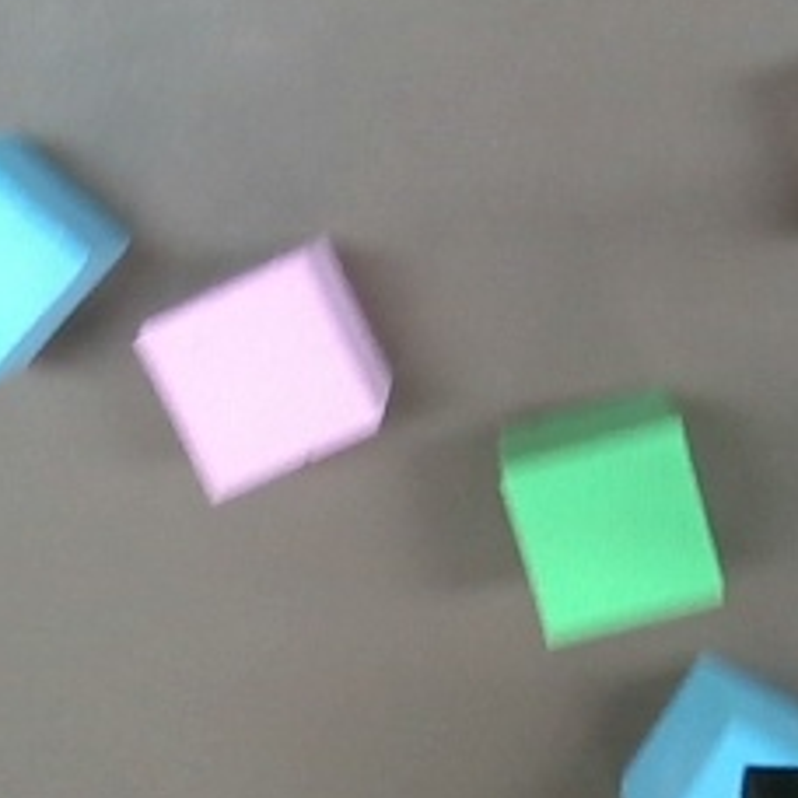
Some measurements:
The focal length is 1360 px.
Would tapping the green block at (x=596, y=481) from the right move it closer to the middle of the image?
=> Yes.
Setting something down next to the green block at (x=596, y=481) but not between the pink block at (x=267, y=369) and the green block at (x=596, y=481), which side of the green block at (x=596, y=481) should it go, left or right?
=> Right.
